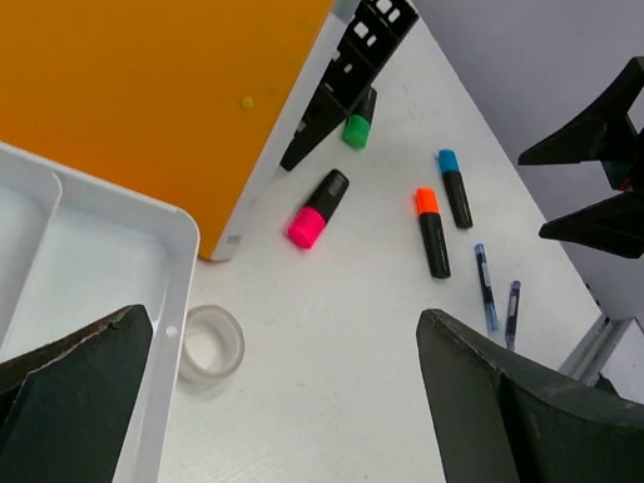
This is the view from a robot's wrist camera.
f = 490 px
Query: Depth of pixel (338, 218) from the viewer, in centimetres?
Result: 48.0
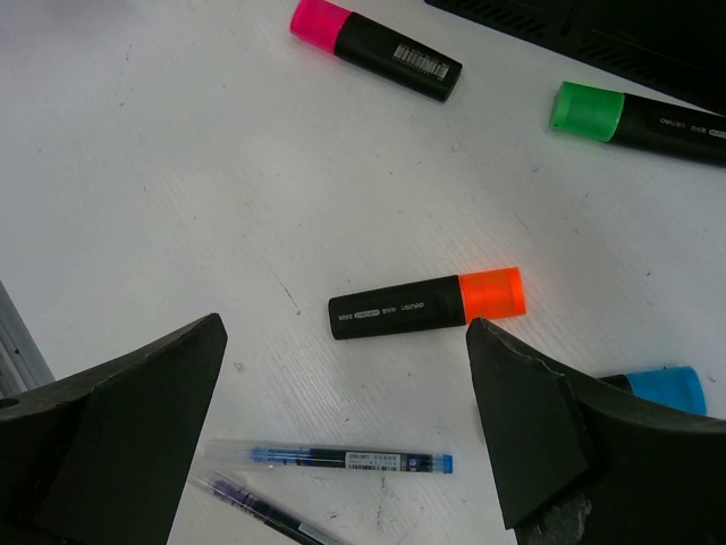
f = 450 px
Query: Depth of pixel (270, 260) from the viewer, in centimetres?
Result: 26.7
